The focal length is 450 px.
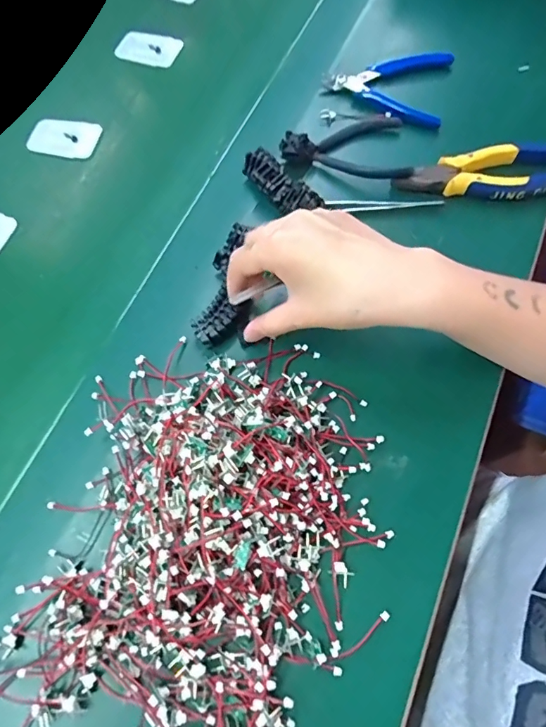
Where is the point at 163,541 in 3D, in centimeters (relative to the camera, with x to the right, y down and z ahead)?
(-6.6, 10.7, 27.1)

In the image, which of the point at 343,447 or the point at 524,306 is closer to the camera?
the point at 524,306

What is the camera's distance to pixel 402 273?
0.272 meters

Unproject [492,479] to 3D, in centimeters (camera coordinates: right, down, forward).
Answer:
(24.2, 12.9, 49.8)

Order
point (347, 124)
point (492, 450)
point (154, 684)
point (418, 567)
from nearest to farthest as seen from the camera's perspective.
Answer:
point (154, 684)
point (418, 567)
point (347, 124)
point (492, 450)

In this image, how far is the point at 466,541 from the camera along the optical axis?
420 millimetres

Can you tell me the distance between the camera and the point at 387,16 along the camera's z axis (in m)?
0.535

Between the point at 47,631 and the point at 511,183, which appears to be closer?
the point at 47,631

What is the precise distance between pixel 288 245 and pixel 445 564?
0.243 metres

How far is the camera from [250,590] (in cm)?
27.8

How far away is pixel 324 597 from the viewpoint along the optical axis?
29.0cm

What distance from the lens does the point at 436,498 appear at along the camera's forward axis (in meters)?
0.323

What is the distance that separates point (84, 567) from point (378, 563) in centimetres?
19.8

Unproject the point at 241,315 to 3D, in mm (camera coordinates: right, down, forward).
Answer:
(-25, -39, 361)

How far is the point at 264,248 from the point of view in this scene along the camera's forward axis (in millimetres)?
279

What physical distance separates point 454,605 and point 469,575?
0.095 feet

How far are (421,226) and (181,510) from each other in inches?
12.47

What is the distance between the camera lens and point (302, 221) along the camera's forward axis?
279mm

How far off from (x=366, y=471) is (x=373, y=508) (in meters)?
0.025

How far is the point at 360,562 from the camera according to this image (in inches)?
11.77

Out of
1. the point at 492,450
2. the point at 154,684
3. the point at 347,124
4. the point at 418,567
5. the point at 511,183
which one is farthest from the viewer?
the point at 492,450

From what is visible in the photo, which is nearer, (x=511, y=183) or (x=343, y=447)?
(x=343, y=447)

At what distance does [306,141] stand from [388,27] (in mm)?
264
